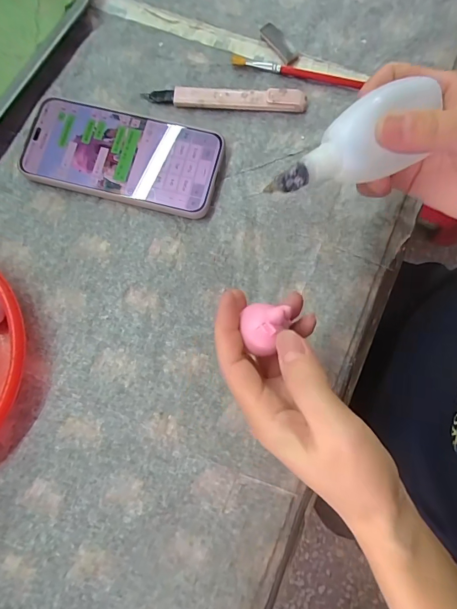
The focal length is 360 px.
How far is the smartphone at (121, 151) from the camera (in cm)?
30.4
